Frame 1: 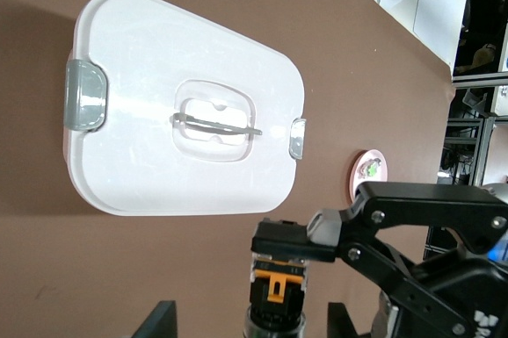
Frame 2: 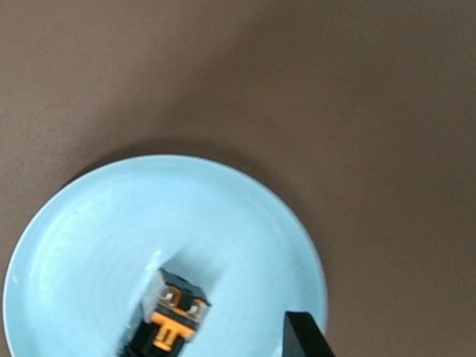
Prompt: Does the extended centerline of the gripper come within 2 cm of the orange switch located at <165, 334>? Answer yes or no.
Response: no

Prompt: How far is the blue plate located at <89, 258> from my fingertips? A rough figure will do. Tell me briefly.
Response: 15 cm away.

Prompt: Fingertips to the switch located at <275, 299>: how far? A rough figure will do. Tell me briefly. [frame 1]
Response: Approximately 2 cm.

